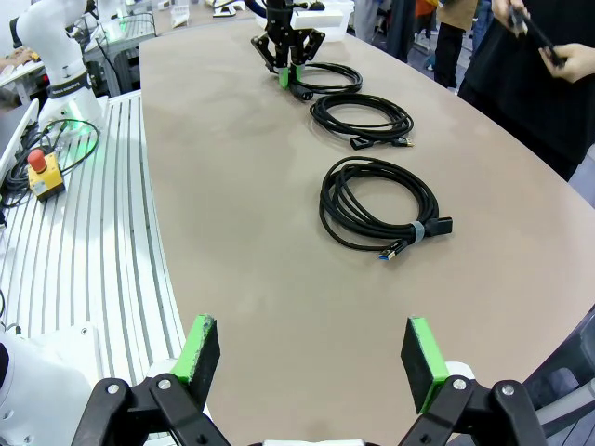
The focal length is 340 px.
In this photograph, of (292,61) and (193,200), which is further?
(292,61)

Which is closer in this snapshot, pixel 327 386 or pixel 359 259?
pixel 327 386

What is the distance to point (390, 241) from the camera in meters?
0.342

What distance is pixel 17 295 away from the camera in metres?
0.433

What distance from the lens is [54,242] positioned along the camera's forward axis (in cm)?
51.7

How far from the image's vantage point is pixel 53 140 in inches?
28.16

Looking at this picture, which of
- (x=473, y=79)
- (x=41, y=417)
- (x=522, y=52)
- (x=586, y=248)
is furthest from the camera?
(x=473, y=79)

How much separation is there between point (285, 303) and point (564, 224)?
15.64 inches

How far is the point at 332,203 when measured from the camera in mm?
360

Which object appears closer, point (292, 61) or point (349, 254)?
point (349, 254)

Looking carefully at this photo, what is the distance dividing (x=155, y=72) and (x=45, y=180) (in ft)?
1.144

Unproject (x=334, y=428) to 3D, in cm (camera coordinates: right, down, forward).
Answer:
(2.6, 14.7, 21.9)

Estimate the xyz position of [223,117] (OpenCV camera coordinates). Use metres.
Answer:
(-0.120, -0.179, 0.509)

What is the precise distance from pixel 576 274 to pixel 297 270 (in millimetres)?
342

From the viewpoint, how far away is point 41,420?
23.1cm

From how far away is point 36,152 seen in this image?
0.536 m

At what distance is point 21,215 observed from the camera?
1.847 feet

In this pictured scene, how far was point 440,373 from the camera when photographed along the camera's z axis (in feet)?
0.319

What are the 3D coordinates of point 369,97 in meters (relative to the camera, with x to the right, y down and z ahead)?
(0.121, -0.229, 0.543)

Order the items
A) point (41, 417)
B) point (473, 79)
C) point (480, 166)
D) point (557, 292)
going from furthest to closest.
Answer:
1. point (473, 79)
2. point (480, 166)
3. point (557, 292)
4. point (41, 417)

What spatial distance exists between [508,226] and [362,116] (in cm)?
28.5

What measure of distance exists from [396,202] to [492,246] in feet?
0.410

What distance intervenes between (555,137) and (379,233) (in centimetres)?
56.7
